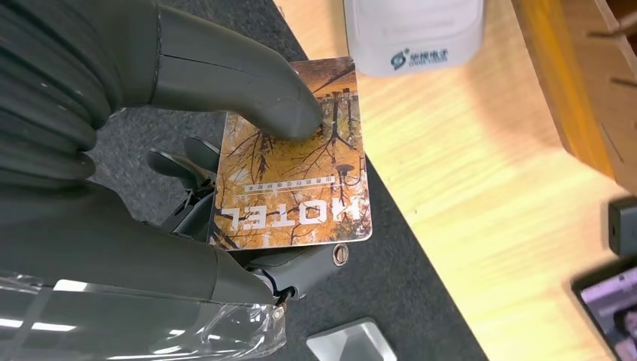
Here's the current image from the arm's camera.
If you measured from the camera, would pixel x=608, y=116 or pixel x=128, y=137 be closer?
That's pixel x=608, y=116.

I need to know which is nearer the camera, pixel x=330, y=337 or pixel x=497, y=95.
Pixel x=497, y=95 is nearer.

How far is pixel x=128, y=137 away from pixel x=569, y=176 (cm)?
Estimated: 114.3 cm.

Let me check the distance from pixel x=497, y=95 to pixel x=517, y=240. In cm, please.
approx 13.4 cm

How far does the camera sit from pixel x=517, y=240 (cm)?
I'd say 28.4 cm.

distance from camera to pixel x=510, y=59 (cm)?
Roughly 21.9 cm.

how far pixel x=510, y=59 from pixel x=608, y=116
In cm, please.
Approximately 7.6 cm.

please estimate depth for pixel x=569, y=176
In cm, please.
Looks like 25.3 cm.

